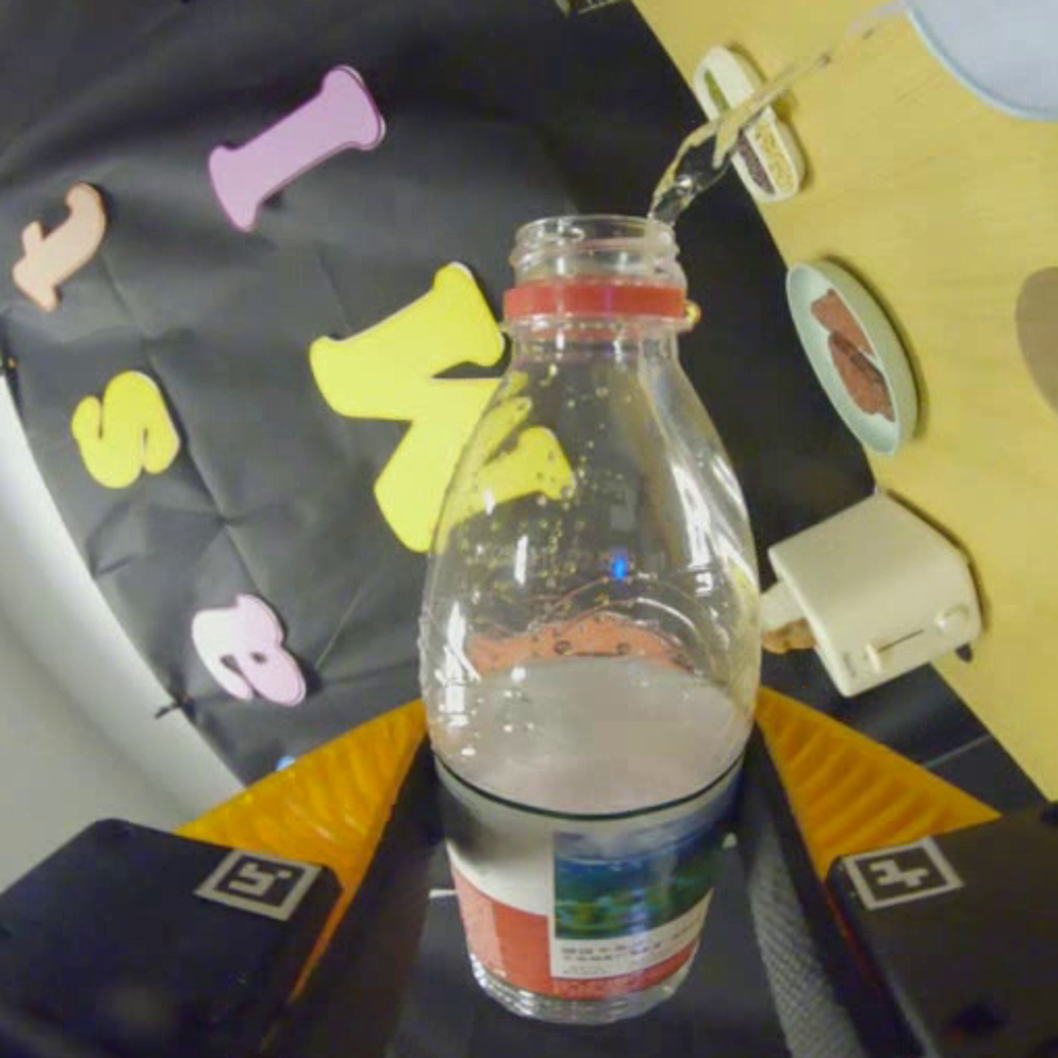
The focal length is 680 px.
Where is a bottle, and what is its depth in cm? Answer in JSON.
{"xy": [593, 572], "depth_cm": 9.6}
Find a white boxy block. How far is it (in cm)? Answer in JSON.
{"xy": [874, 593], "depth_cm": 53.0}
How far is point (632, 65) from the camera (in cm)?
73.1
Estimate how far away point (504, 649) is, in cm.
9.7
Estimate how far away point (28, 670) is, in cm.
109.1
